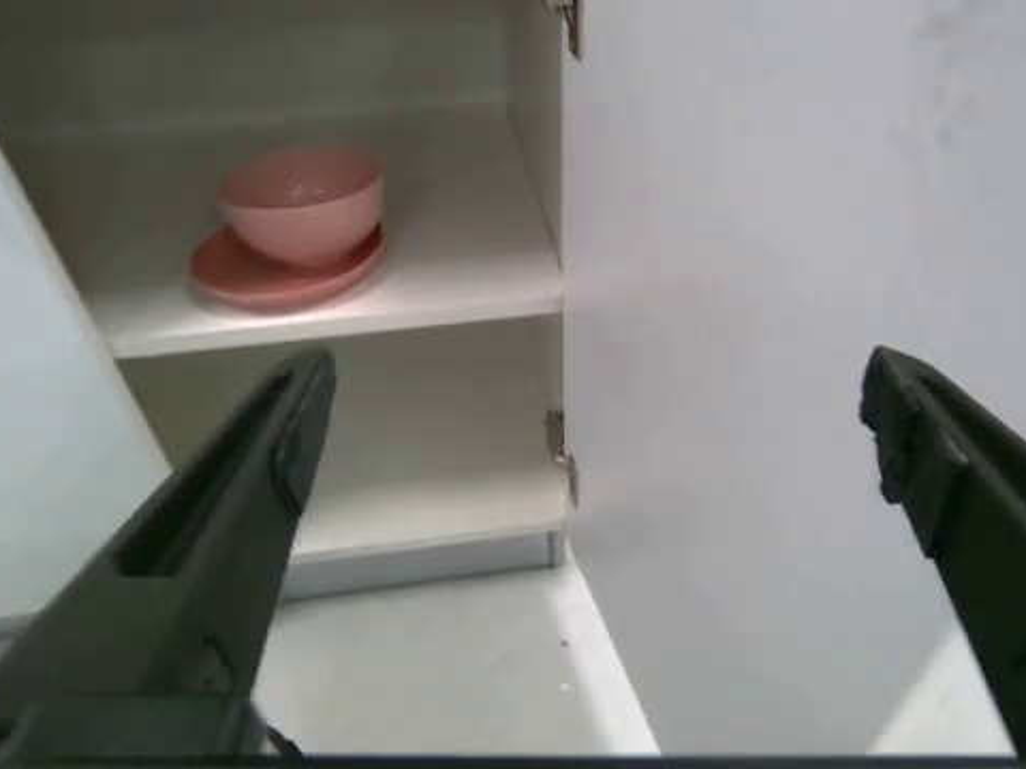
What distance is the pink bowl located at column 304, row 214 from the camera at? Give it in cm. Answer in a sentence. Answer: Measured from the camera, the pink bowl located at column 304, row 214 is 55.5 centimeters away.
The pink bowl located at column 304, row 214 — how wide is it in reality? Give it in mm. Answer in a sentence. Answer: The width across the pink bowl located at column 304, row 214 works out to 122 millimeters.
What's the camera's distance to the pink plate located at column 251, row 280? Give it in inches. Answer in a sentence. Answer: The pink plate located at column 251, row 280 has a depth from the camera of 23.0 inches.
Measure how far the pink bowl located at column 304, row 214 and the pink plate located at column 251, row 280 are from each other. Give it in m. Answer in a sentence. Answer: The distance of the pink bowl located at column 304, row 214 from the pink plate located at column 251, row 280 is about 0.079 meters.
